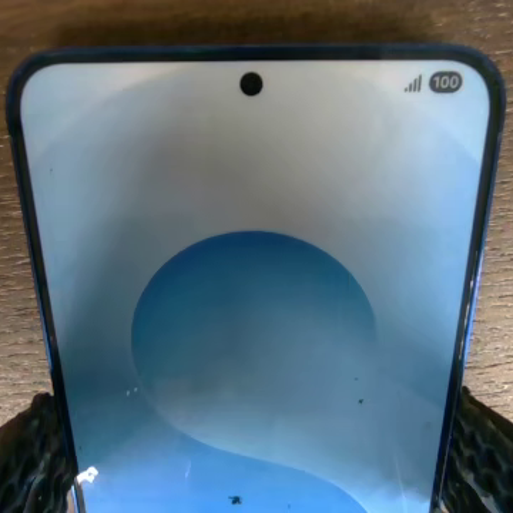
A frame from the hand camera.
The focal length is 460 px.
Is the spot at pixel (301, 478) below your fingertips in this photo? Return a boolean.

true

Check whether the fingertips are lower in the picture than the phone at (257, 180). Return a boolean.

true

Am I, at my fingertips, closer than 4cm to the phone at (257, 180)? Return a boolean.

false

